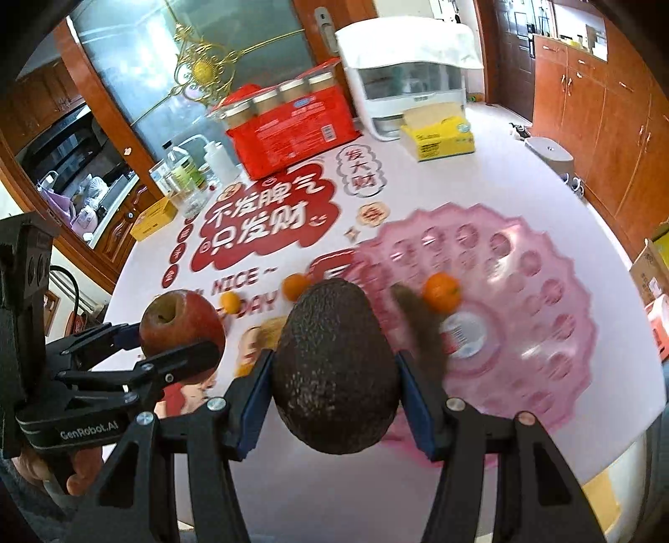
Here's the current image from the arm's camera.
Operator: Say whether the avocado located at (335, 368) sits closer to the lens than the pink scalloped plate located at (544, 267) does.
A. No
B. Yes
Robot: B.
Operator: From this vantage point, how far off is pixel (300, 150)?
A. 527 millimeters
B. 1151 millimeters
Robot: A.
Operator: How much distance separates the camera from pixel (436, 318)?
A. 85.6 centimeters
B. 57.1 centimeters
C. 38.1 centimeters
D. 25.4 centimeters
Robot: D.
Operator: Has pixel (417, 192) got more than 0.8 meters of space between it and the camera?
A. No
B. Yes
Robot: A.
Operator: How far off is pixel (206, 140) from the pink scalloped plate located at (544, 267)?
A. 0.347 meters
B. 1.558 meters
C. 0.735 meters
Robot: C.
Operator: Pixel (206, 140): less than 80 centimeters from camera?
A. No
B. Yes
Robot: B.
